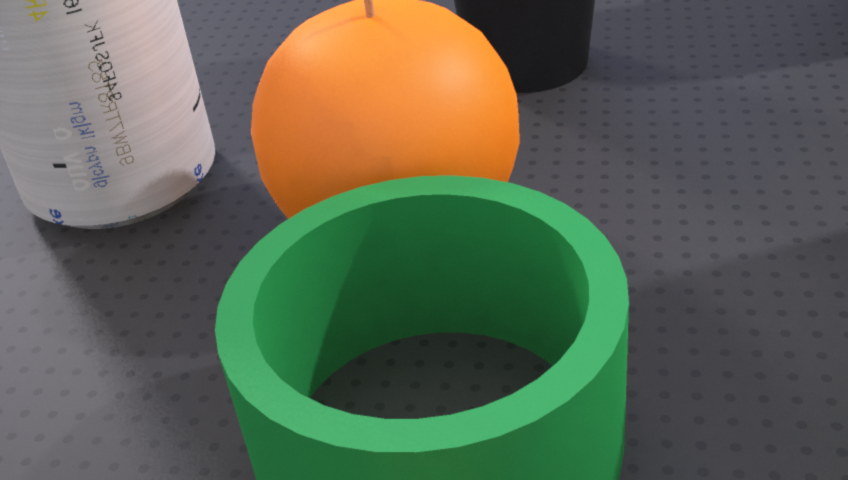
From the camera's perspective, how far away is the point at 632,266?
1.017ft

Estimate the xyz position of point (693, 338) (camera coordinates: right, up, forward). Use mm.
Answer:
(73, -27, 284)

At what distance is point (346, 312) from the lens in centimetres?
28.0

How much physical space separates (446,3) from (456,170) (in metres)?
0.199

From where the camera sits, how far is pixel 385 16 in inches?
11.44

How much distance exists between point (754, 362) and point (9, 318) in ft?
0.716

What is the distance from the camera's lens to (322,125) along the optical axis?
0.911 ft

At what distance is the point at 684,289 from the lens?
300mm

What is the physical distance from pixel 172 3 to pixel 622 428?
195mm

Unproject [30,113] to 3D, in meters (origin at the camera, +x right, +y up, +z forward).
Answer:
(-0.120, 0.039, 0.318)

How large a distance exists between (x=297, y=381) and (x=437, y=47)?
0.319 feet

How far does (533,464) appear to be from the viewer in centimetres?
21.0

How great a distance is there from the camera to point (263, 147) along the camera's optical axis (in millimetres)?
295

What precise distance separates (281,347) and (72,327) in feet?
0.289

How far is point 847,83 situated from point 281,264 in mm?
234

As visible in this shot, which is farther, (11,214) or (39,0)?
(11,214)

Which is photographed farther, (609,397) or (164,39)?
(164,39)

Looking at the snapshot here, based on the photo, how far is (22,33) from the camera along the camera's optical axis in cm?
30.1

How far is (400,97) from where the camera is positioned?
27.6cm

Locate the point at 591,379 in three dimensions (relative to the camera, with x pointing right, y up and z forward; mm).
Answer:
(34, -28, 210)

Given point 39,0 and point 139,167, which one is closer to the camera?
point 39,0

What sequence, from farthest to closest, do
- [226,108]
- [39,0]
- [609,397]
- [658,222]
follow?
[226,108] > [658,222] > [39,0] > [609,397]

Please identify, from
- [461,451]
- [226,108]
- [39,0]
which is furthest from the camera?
[226,108]
